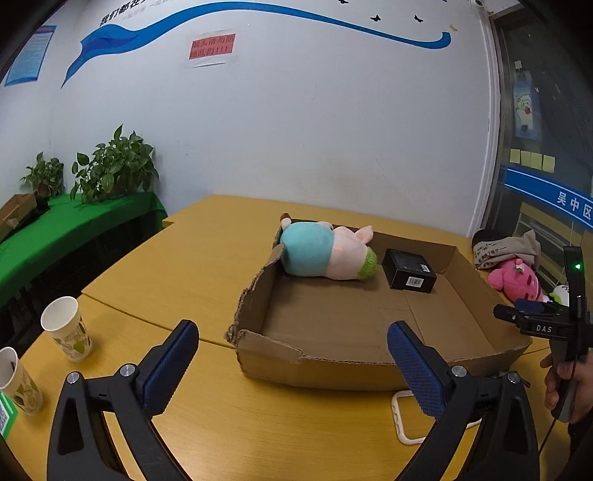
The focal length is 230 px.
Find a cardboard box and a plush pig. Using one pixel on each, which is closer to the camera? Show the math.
Cardboard box: at (297, 331), depth ≈ 31.3 cm
Plush pig: at (315, 249), depth ≈ 39.5 cm
Compare the depths: 31.3 < 39.5
Answer: cardboard box
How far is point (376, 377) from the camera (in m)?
0.199
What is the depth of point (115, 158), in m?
0.756
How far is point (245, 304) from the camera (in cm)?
25.2
